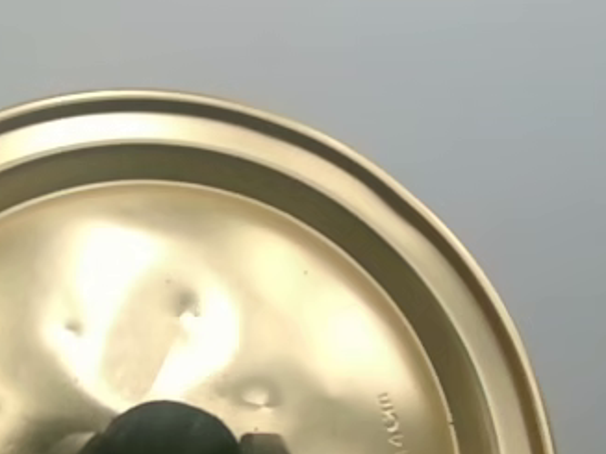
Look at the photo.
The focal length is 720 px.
Input: Give the depth of the spot at (566, 317) relative to the camera.
Output: 15.2 inches
Input: How far does the spot at (75, 56) lie from the point of view of this shot?
Output: 14.0 inches
Input: how far away is the spot at (558, 143) from the camera in this shot
Output: 15.4 inches
Input: depth of the spot at (382, 130)
Output: 14.8 inches
Input: How far away from the viewer does the spot at (319, 102) sit?
Output: 14.6 inches
Input: I want to know how far the spot at (521, 84) is from the camera.
Output: 15.4 inches
Input: How far does the spot at (303, 52) lie from the point of view of this shot?
Output: 14.7 inches
